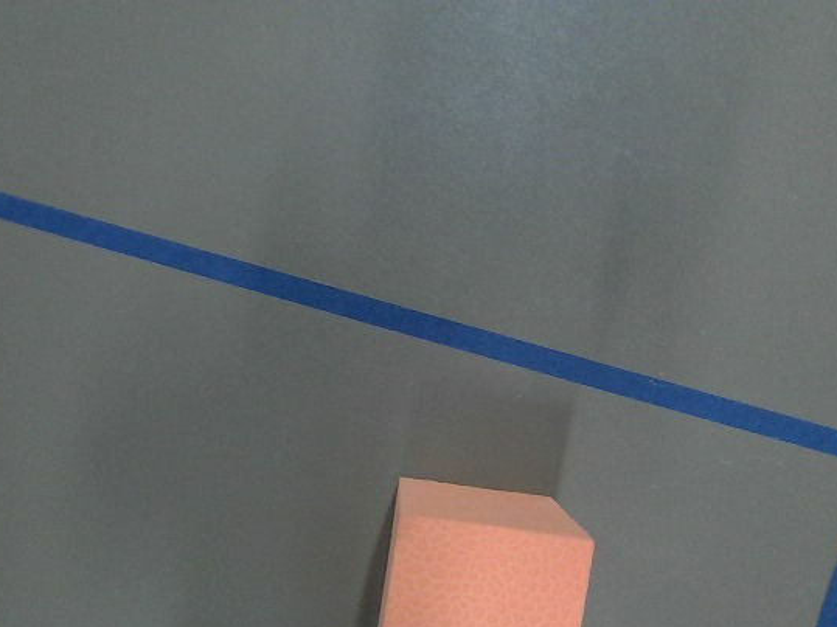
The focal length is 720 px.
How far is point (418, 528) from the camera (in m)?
0.22
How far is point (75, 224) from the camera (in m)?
0.28
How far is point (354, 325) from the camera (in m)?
0.28
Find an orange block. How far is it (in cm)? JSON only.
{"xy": [488, 567], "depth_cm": 22.0}
